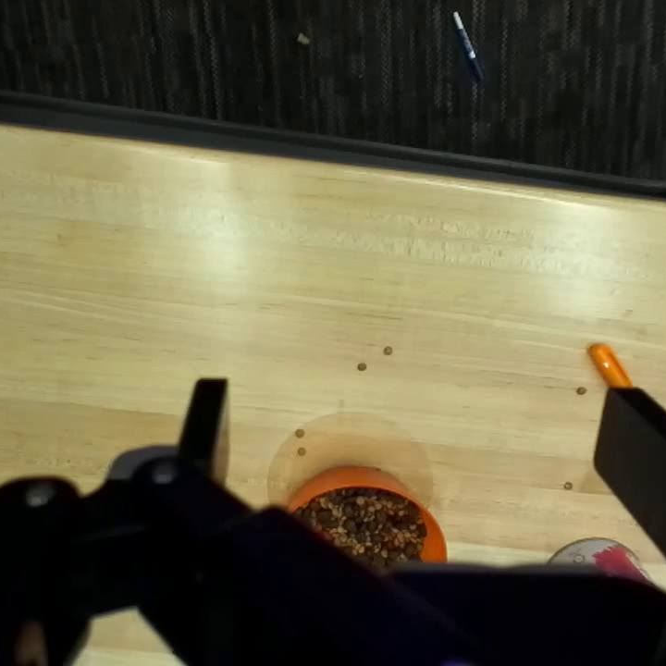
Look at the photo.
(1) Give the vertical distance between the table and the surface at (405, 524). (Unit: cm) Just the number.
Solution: 1.7
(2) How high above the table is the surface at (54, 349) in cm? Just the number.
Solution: 0.0
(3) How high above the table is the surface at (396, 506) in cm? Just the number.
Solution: 1.9
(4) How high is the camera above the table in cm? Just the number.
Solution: 44.7
